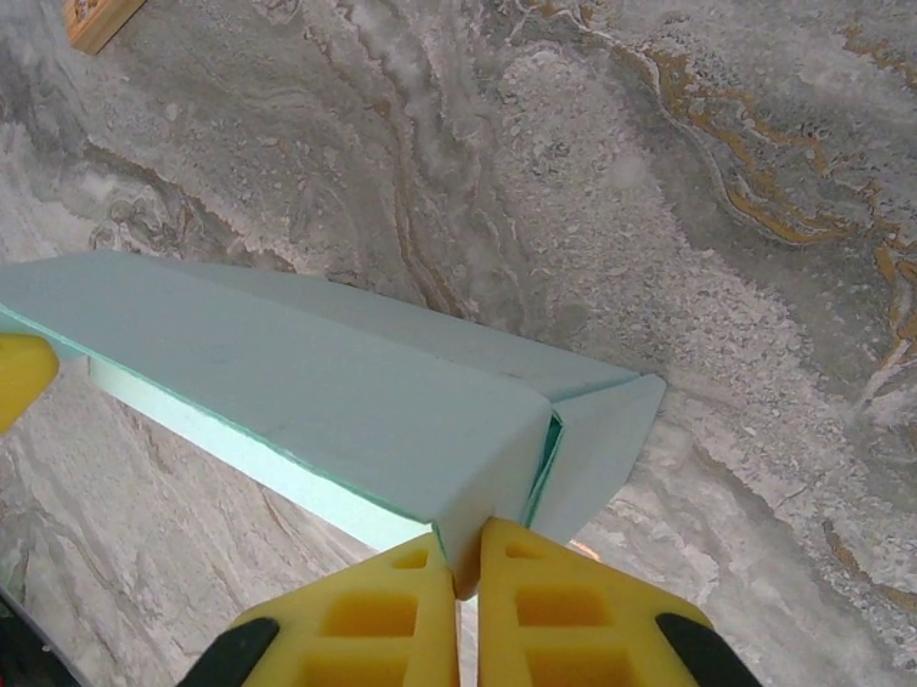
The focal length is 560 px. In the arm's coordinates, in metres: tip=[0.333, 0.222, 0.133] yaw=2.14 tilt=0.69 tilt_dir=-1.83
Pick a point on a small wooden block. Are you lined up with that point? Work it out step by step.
Small wooden block: pixel (93, 20)
Going straight down, the gripper lands at: (619, 463)
Gap right in the image ~ -0.298 m
Gap up in the image ~ 0.244 m
Image right, in the arm's axes = (cos(yaw), sin(yaw)) = (cos(2.14), sin(2.14)) = (-0.539, 0.842)
Image up, in the arm's axes = (-sin(yaw), cos(yaw)) = (-0.842, -0.539)
Move = gap right * image right + gap up * image up = -0.298 * (-0.539, 0.842) + 0.244 * (-0.842, -0.539) = (-0.045, -0.382) m
Goal = tip + move = (0.333, 0.222) + (-0.045, -0.382) = (0.288, -0.160) m
Distance to move = sqrt((-0.045)**2 + (-0.382)**2) = 0.385 m
Lined up (within 0.02 m)? 0.385 >= 0.02, so no
